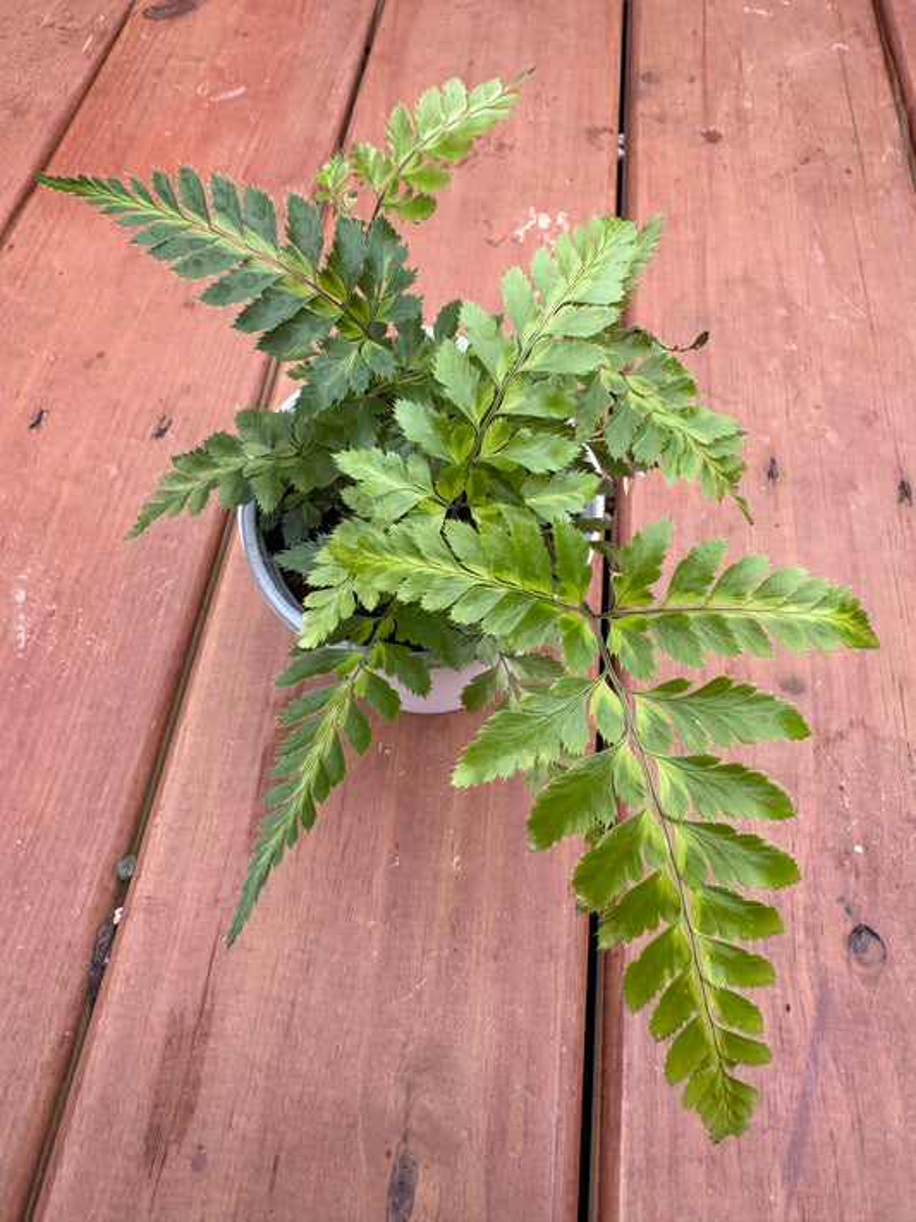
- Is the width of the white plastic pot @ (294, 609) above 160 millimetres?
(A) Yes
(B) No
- B
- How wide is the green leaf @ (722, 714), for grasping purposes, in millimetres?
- 16 millimetres
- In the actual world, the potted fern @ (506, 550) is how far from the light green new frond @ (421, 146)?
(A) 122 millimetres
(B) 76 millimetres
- A
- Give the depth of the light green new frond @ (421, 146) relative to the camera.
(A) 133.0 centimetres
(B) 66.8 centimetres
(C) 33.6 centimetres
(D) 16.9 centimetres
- C
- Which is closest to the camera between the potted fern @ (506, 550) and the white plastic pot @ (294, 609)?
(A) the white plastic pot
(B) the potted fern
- B
